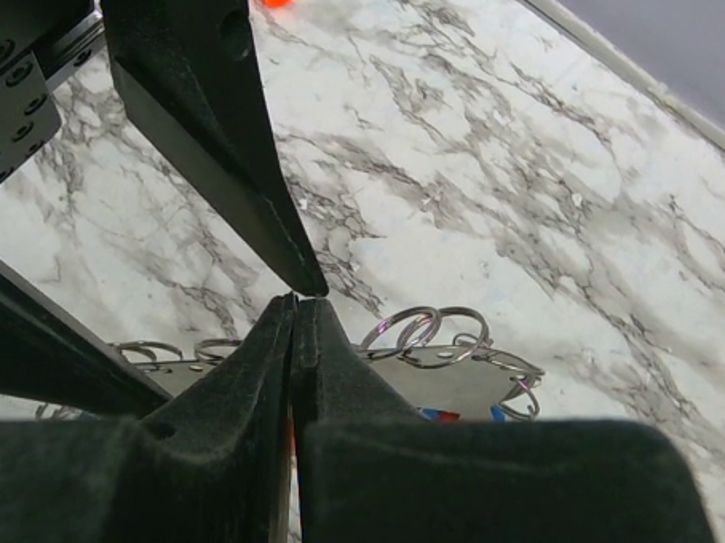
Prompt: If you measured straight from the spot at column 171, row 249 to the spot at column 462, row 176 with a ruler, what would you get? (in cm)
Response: 21.2

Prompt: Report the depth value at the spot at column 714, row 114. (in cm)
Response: 55.1

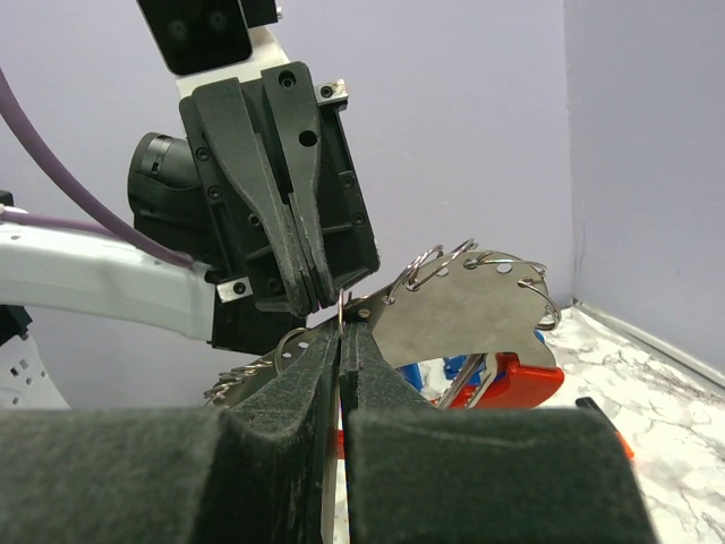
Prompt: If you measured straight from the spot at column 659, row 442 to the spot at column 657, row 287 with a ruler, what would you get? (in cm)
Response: 25.7

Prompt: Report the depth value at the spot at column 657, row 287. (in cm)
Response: 69.1

